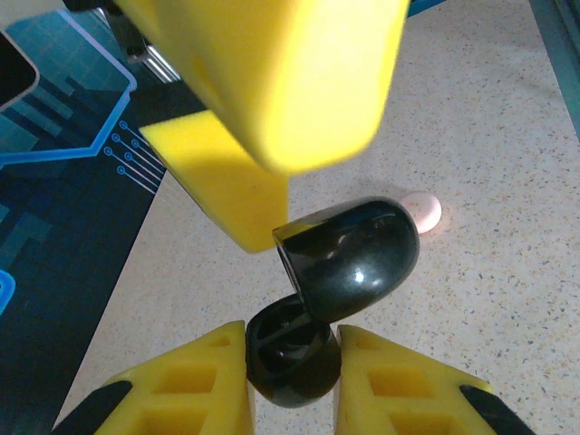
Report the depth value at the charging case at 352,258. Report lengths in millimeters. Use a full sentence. From the viewpoint of this photo, the charging case at 352,258 is 66 millimeters away.
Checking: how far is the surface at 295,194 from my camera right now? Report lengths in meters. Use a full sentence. The surface at 295,194 lies at roughly 0.512 meters from the camera.
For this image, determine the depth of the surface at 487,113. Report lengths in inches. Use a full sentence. In this image, the depth of the surface at 487,113 is roughly 15.9 inches.
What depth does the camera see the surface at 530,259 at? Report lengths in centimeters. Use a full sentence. The distance from the camera to the surface at 530,259 is 30.0 centimeters.
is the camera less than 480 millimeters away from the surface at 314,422 Yes
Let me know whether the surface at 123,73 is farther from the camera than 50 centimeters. Yes
